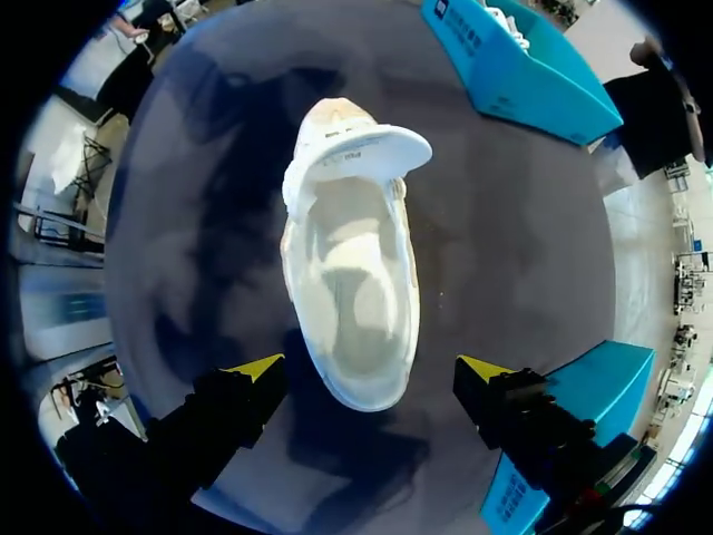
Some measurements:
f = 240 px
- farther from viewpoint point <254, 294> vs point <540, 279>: point <540, 279>
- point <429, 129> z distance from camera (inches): 10.0
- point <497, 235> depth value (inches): 10.2
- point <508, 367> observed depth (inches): 10.2
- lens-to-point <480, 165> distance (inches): 10.2
